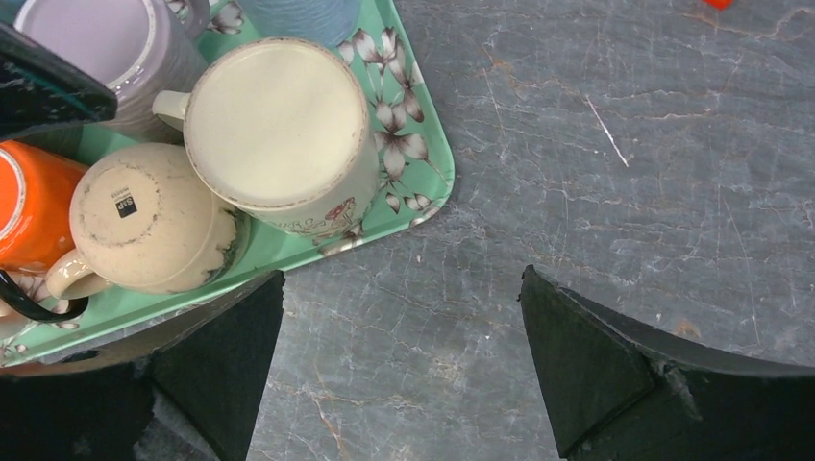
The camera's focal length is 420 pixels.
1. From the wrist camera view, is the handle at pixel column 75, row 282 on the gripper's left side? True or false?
true
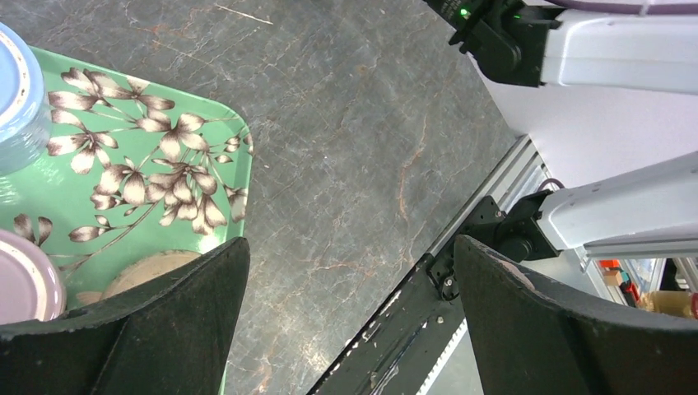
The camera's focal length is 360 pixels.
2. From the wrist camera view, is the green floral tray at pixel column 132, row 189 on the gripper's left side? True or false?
true
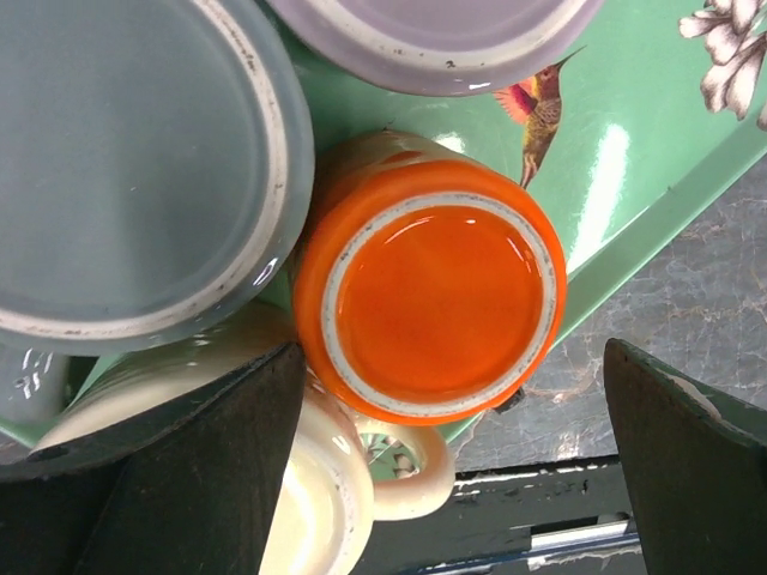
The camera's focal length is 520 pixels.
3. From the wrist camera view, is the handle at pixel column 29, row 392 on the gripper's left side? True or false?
true
